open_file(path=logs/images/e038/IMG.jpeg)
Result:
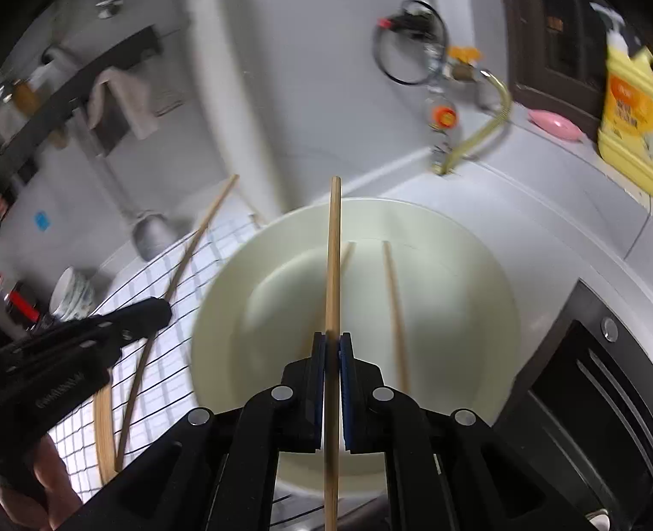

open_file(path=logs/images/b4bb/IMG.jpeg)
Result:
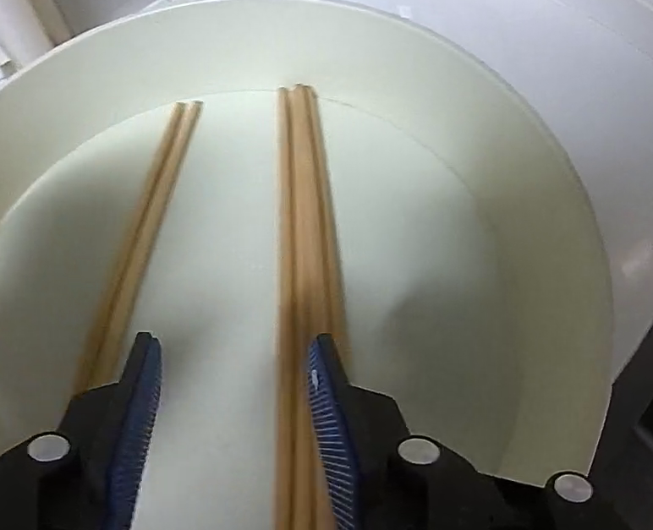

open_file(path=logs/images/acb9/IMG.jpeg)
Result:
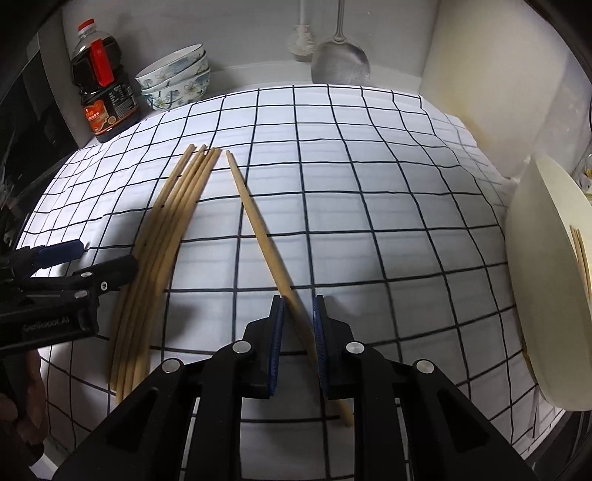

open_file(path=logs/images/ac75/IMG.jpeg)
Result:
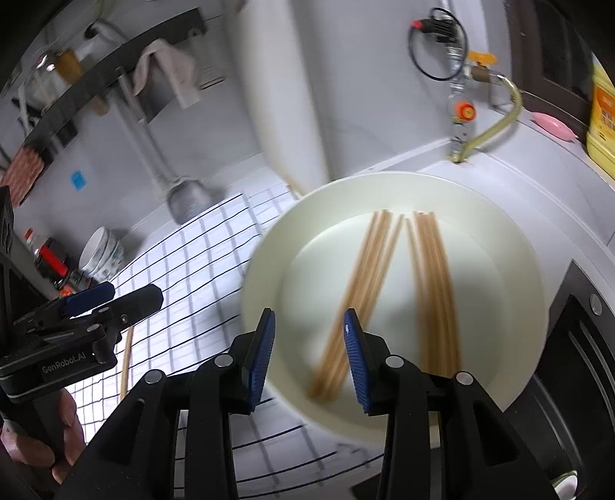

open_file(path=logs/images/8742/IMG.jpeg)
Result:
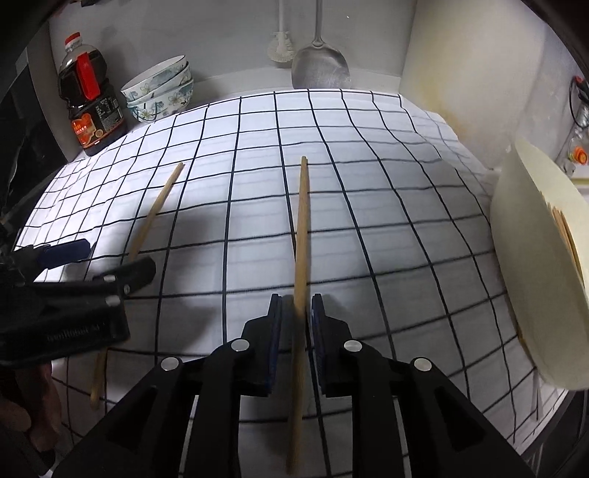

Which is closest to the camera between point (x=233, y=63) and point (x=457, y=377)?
point (x=457, y=377)
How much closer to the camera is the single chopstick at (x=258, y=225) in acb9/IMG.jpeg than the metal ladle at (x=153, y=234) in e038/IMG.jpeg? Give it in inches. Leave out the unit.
10.3
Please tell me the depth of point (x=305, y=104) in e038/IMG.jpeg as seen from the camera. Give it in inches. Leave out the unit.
11.0
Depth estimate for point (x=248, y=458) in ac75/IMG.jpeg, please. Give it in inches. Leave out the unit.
6.7
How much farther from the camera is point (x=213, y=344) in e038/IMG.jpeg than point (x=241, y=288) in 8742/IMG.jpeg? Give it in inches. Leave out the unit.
4.1
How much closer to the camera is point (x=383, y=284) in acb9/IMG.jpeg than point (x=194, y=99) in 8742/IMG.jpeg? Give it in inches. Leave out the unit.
7.2
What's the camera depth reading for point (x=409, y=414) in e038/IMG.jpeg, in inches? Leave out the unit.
2.5
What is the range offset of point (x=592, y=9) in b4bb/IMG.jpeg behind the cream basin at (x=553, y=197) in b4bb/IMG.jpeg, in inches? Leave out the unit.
5.6
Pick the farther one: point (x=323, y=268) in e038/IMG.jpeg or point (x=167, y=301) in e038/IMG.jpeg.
point (x=323, y=268) in e038/IMG.jpeg
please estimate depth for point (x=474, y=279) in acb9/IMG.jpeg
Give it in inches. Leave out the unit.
5.2
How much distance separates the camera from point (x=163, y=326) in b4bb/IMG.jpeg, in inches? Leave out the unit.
8.2
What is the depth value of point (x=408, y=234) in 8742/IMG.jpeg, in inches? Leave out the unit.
6.2
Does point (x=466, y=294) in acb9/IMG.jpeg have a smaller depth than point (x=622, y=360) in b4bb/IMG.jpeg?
Yes.
